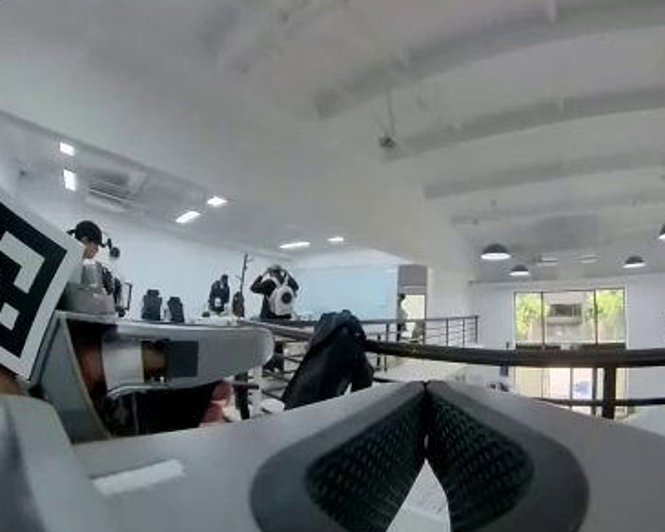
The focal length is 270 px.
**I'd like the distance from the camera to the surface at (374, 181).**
It's 418.7 cm away.

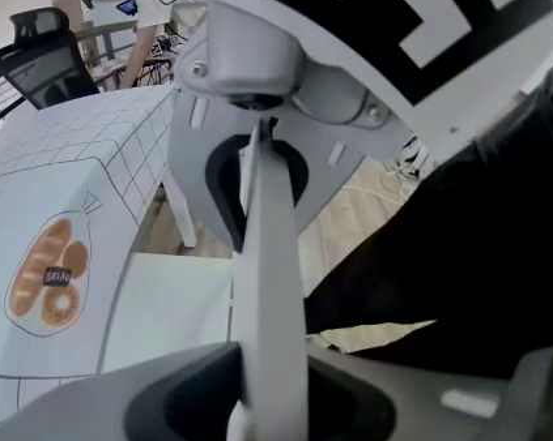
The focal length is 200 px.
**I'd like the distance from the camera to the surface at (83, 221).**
It's 19.4 cm away.

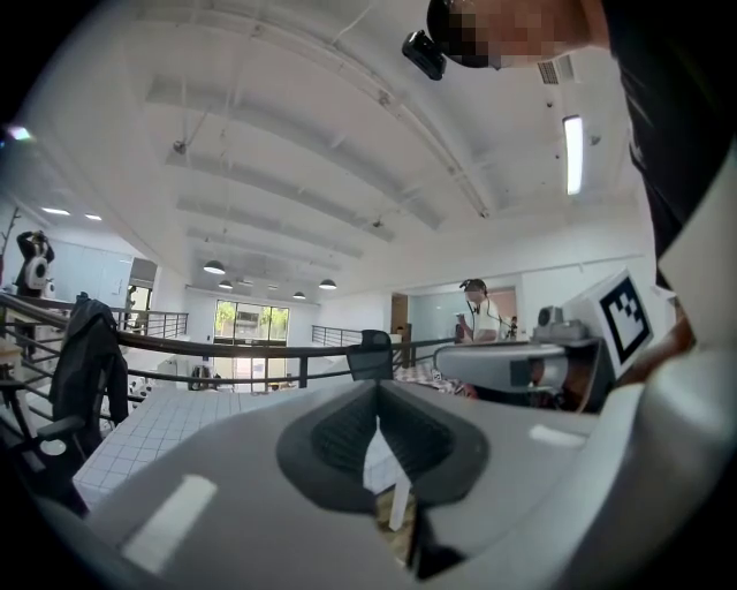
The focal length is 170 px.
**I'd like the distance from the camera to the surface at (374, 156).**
It's 216.3 cm away.

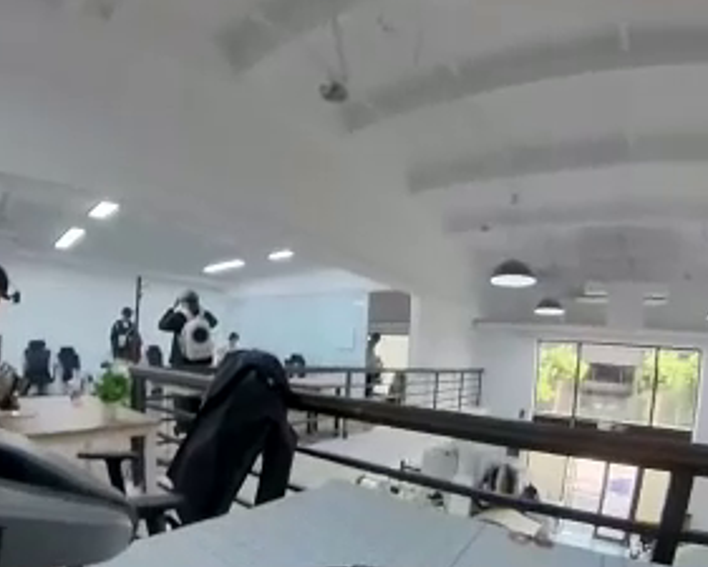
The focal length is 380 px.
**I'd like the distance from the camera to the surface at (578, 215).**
It's 450.6 cm away.

